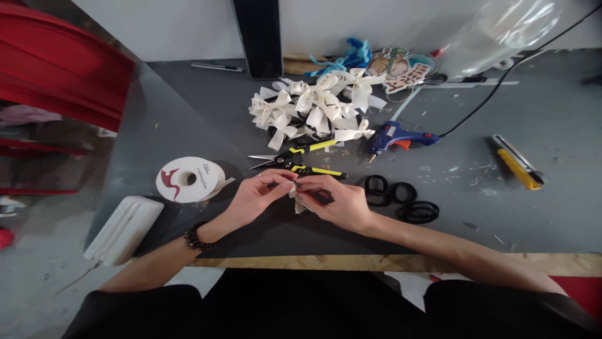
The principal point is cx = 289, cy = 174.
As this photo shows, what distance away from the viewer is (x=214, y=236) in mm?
231

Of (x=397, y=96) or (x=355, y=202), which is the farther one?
(x=397, y=96)

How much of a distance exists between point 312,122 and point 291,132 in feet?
0.150

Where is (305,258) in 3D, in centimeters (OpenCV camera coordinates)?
(2.9, 20.9, 27.7)

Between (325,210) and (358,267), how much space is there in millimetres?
179

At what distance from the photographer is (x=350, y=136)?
279mm

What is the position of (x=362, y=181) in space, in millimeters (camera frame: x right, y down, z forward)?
(146, 22, 301)

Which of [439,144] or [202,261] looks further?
[439,144]

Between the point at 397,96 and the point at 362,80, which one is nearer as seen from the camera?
the point at 362,80

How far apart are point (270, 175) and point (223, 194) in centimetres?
12.6

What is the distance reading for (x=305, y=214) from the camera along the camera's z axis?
288 millimetres

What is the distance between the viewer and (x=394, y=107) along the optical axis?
1.080 feet

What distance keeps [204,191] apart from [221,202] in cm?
4.6

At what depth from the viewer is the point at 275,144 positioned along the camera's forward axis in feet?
1.021

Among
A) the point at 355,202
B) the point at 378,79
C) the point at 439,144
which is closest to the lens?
the point at 355,202

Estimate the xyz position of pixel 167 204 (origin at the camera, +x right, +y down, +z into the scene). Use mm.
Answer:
(-247, 85, 301)

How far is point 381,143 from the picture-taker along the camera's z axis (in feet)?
0.953

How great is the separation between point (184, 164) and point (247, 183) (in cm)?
15.0

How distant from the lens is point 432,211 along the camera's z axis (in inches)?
10.76

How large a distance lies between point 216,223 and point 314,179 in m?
0.175

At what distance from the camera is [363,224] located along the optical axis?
0.215 meters

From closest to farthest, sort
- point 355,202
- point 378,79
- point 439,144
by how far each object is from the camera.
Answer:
1. point 355,202
2. point 378,79
3. point 439,144

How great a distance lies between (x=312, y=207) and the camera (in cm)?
23.3
